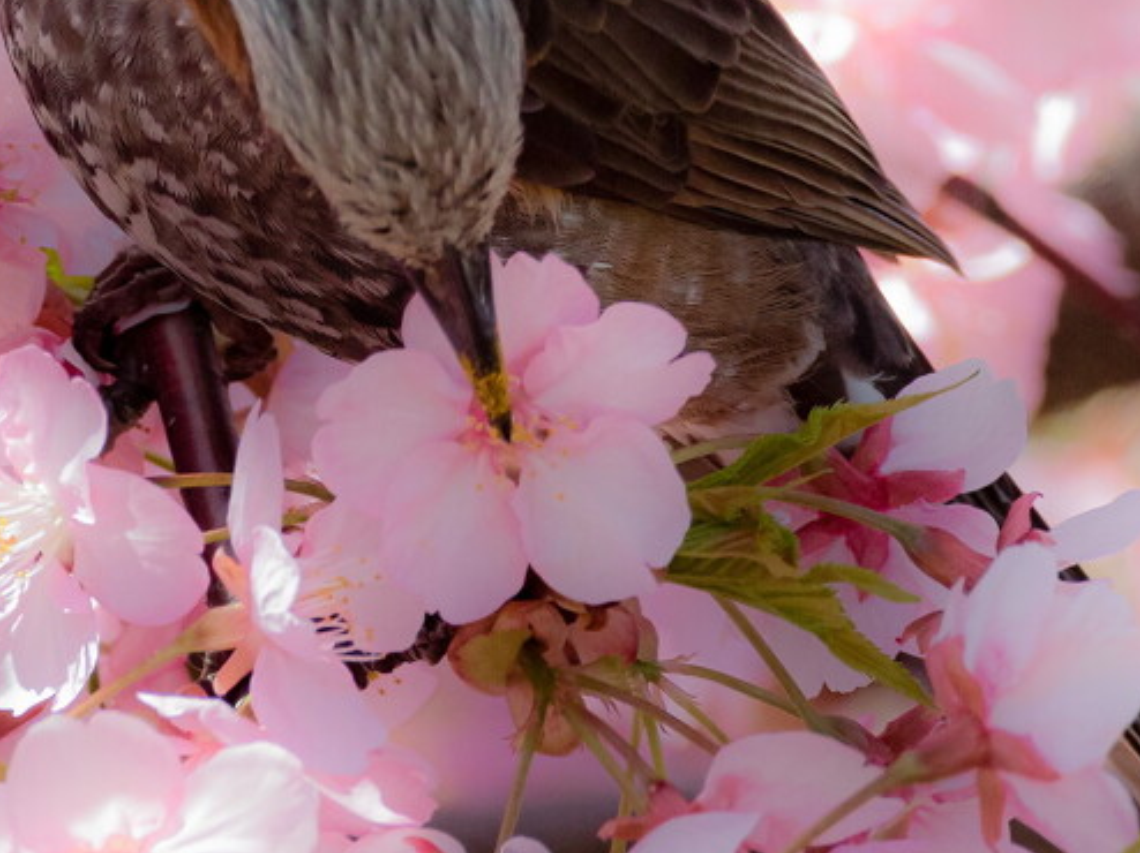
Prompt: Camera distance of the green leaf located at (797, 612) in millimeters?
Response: Maybe 207 mm.

